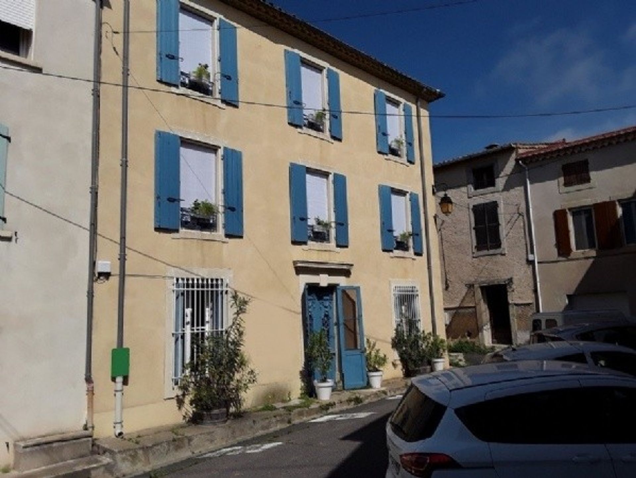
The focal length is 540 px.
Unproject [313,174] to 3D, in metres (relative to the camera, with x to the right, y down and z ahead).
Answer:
(-0.10, -1.52, 12.70)

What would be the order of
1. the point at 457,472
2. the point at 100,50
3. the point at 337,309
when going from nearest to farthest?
the point at 457,472
the point at 100,50
the point at 337,309

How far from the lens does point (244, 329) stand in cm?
1032

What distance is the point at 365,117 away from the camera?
47.1 ft

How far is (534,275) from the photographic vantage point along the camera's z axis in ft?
69.8

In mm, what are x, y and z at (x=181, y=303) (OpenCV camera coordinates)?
(-2415, 1142, 9492)

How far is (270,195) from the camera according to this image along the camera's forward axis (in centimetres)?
1139

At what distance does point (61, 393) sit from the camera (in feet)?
25.3

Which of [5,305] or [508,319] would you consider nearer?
[5,305]

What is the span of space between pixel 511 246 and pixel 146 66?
16.9m

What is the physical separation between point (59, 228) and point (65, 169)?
0.91m

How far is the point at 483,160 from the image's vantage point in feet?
76.5

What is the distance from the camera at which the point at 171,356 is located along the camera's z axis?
912cm

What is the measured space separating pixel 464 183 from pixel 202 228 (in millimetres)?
16324

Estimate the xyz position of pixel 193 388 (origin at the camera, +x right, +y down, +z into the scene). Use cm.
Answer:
(-210, 252, 909)

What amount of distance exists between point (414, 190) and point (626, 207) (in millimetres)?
9064

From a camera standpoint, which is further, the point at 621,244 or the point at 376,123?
the point at 621,244

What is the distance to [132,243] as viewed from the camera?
8953 mm

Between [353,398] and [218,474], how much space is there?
464 centimetres

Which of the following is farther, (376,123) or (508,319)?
(508,319)

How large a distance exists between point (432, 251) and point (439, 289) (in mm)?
1138

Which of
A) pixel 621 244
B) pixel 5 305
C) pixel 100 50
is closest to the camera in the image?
pixel 5 305

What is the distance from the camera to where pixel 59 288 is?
7.89 meters
